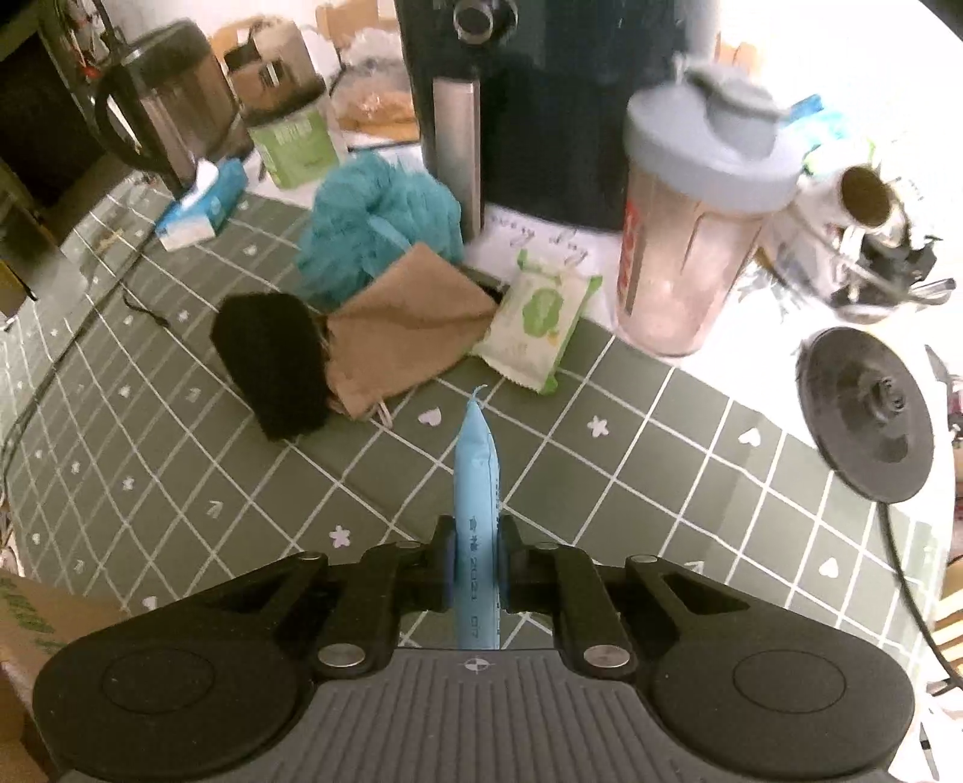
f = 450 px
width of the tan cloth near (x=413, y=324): 72 millimeters
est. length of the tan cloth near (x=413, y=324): 110 millimeters
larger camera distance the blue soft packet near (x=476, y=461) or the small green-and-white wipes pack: the small green-and-white wipes pack
